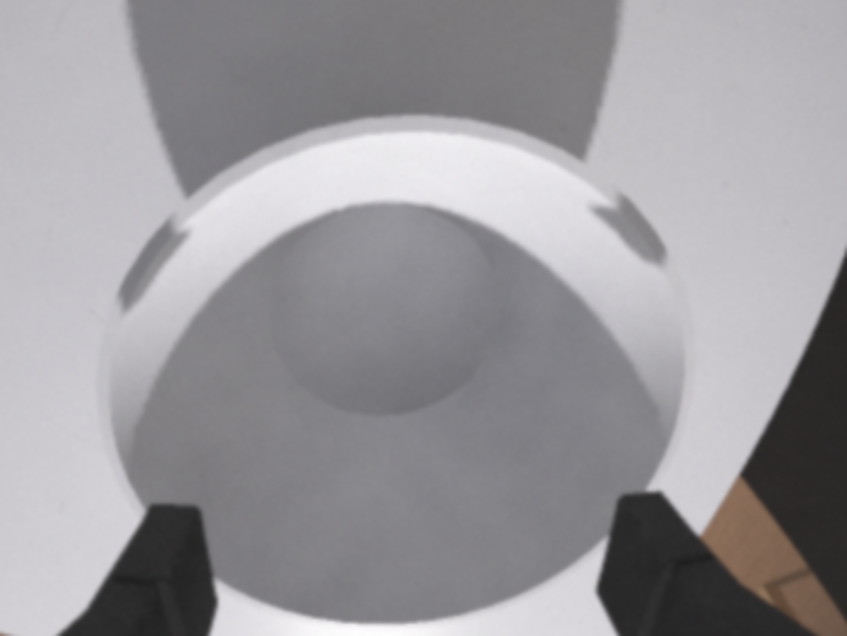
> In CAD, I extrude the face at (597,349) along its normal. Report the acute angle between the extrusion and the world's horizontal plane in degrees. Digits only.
24
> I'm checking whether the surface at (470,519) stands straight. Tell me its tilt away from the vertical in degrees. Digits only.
23
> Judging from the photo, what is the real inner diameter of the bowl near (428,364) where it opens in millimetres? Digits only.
130
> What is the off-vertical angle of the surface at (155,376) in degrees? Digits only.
19
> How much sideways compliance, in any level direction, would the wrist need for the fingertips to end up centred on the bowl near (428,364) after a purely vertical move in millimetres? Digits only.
10
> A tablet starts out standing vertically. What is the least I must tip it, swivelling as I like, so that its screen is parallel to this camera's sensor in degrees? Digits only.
64
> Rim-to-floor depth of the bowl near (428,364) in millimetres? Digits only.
66
